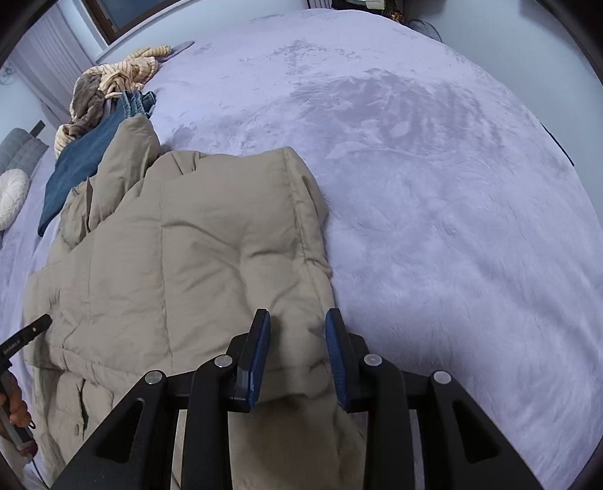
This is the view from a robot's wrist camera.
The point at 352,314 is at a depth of 14.2 centimeters.
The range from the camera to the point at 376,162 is 19.3 centimeters.
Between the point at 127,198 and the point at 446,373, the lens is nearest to the point at 446,373.
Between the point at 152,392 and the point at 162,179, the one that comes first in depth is the point at 152,392.
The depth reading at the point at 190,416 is 4.7 centimeters.
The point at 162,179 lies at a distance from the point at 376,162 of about 19.4 centimeters.
